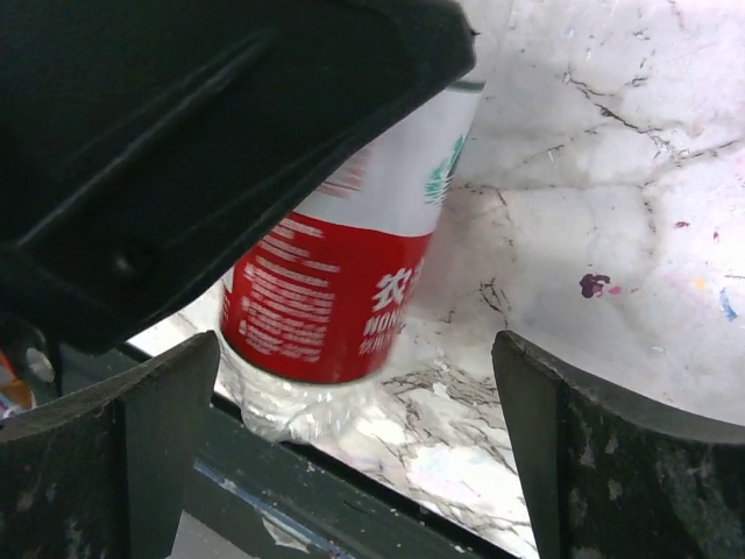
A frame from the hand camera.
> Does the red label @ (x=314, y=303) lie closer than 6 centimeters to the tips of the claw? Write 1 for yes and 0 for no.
1
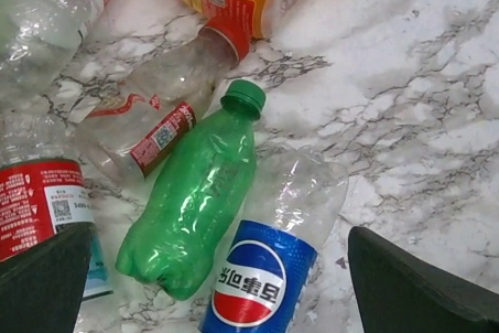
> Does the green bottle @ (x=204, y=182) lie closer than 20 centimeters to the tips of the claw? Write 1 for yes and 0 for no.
1
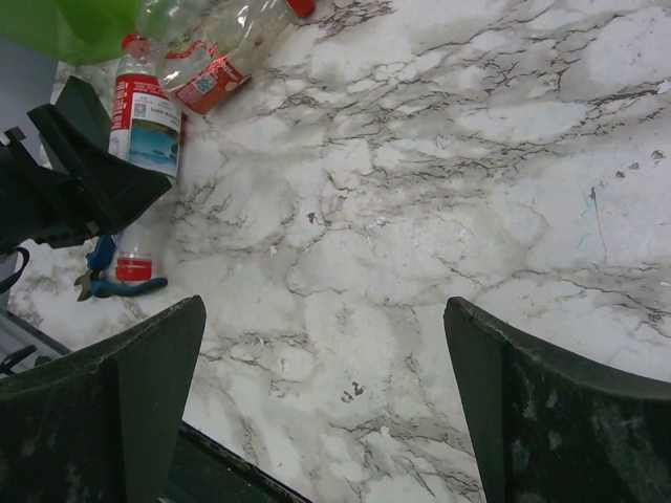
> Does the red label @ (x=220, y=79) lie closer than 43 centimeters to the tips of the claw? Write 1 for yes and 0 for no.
1
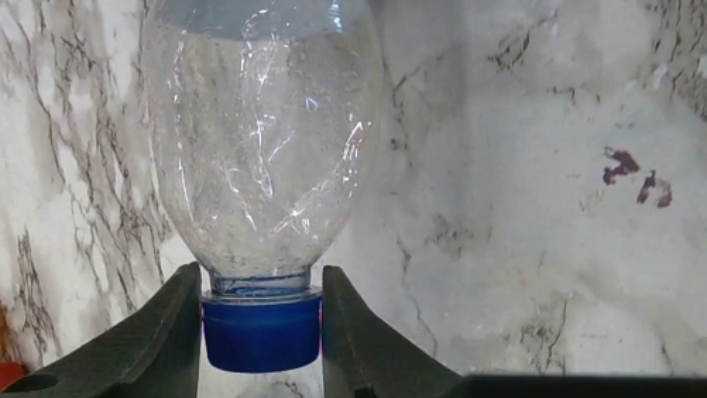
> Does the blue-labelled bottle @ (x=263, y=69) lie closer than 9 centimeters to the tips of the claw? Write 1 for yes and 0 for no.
1
